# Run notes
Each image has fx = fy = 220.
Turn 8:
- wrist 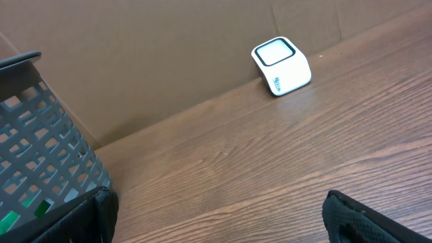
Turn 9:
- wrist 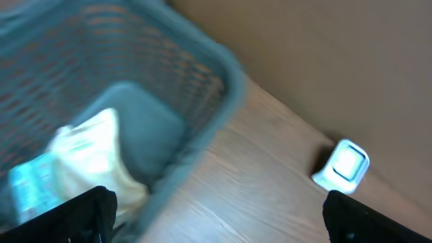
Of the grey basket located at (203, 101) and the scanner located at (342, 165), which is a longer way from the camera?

the scanner

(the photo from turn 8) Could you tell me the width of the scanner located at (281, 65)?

95 mm

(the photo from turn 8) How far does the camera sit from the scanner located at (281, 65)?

449 mm

